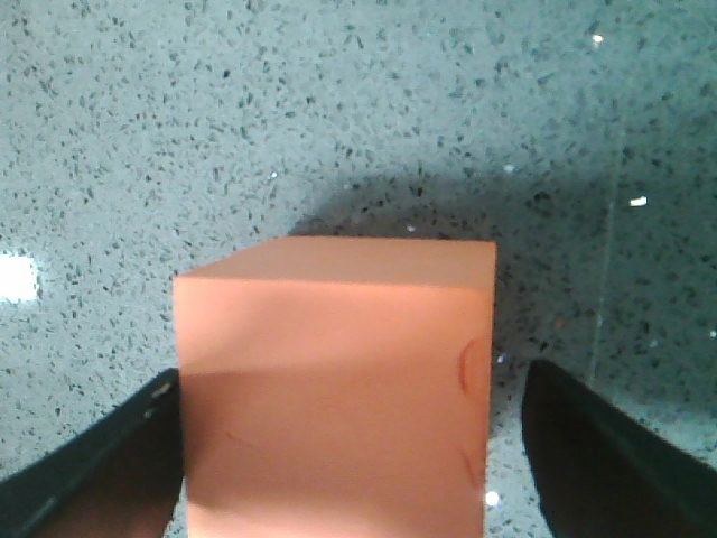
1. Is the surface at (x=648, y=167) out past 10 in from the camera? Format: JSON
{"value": false}
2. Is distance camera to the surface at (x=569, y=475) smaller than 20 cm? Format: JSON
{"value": true}
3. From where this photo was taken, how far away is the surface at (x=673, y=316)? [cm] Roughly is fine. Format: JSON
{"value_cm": 14}
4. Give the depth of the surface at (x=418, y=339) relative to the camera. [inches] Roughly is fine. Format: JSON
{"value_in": 4}
